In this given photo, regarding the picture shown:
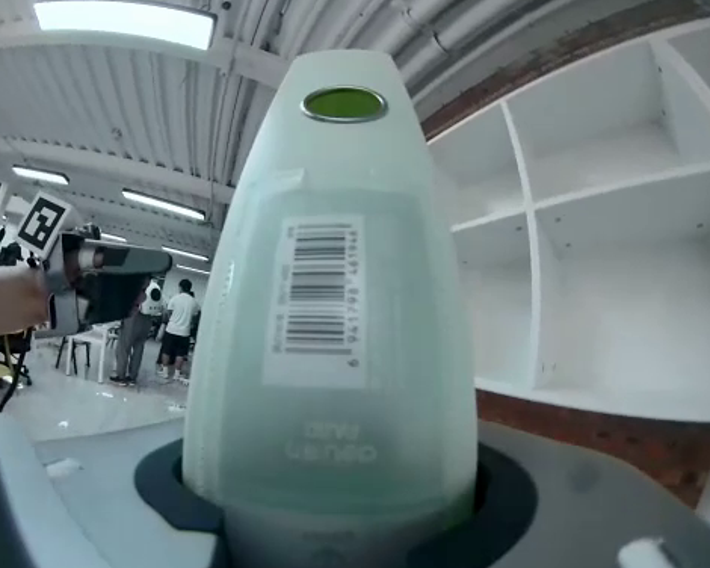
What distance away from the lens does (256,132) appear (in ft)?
5.829

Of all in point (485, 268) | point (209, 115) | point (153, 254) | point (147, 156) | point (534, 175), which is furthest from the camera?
point (147, 156)

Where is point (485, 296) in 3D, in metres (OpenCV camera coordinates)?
(0.395, 0.035, 0.649)

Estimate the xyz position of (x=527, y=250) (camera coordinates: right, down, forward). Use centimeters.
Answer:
(43.2, -8.8, 50.4)

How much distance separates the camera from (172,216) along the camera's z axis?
3596 mm

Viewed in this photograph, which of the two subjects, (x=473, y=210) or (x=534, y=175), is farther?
(x=473, y=210)

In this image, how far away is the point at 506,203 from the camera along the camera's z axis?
2.082 feet

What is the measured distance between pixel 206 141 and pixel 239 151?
0.361 metres

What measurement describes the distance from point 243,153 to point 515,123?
96.26 inches

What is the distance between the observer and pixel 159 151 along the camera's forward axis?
1887mm

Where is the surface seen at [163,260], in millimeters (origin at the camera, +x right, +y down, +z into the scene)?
(-216, -30, 210)

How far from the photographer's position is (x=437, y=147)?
633 mm

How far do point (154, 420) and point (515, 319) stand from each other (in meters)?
3.036

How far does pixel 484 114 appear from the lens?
48.5 cm

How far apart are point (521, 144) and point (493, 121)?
0.167 meters

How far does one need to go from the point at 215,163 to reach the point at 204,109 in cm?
83.0

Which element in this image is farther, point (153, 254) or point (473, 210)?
point (473, 210)

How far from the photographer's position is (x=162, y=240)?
4.349 m

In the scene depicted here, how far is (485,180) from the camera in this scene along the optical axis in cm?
69.6

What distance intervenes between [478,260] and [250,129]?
7.101 feet

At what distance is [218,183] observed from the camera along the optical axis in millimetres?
2540

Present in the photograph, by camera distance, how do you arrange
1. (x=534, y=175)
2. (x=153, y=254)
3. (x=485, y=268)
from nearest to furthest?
1. (x=153, y=254)
2. (x=534, y=175)
3. (x=485, y=268)
